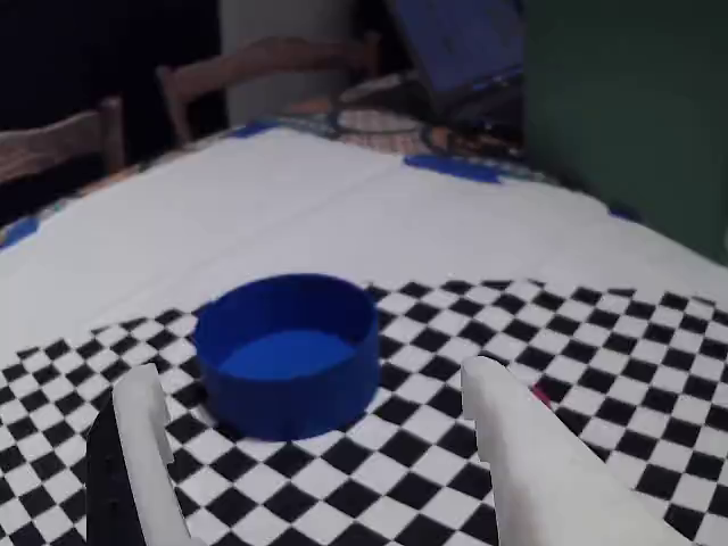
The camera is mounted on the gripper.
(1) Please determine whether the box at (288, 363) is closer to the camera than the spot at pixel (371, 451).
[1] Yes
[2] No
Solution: [2] No
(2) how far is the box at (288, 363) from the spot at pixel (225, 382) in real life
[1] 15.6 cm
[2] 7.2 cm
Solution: [2] 7.2 cm
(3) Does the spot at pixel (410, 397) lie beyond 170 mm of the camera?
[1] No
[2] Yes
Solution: [2] Yes
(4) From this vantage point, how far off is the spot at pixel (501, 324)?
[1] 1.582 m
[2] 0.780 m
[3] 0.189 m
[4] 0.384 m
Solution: [4] 0.384 m
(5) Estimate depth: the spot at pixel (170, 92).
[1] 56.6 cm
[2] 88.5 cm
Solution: [2] 88.5 cm
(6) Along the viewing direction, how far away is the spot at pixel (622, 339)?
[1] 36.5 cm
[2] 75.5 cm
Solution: [1] 36.5 cm
